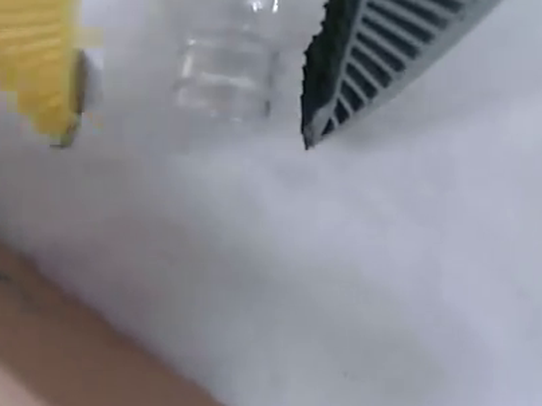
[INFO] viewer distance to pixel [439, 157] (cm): 12.6
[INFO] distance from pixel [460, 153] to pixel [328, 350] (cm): 4.9
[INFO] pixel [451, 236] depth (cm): 12.4
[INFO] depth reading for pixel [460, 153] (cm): 12.6
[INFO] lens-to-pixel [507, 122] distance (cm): 12.5
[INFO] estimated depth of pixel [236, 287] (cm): 13.1
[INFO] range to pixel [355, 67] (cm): 10.8
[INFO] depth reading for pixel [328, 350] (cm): 12.5
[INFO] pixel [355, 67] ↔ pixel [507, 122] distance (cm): 3.8
